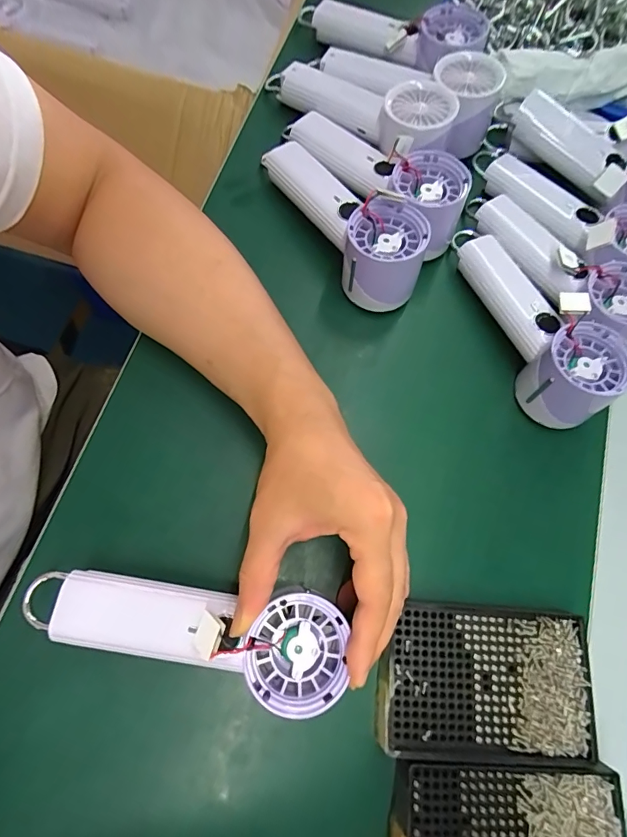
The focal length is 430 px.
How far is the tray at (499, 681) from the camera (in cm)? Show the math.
Endpoints: (377, 681), (590, 681)
Real size: about 14.0 cm
Size in pixels = 590 - 377 = 213 px
Distance = focal length * real size / size in pixels = 430 * 14.0 / 213 = 28.3 cm
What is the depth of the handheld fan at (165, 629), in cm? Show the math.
Endpoints: (21, 611), (347, 642)
Real size: about 19.0 cm
Size in pixels = sqrt((347 - 21)^2 + (642 - 611)^2) = 327 px
Distance = focal length * real size / size in pixels = 430 * 19.0 / 327 = 25.0 cm
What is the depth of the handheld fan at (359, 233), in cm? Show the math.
Endpoints: (288, 141), (398, 308)
Real size: about 16.9 cm
Size in pixels = sqrt((398 - 288)^2 + (308 - 141)^2) = 200 px
Distance = focal length * real size / size in pixels = 430 * 16.9 / 200 = 36.3 cm
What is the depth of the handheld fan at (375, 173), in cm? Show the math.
Endpoints: (304, 114), (450, 242)
Real size: about 17.2 cm
Size in pixels = sqrt((450 - 304)^2 + (242 - 114)^2) = 194 px
Distance = focal length * real size / size in pixels = 430 * 17.2 / 194 = 38.1 cm
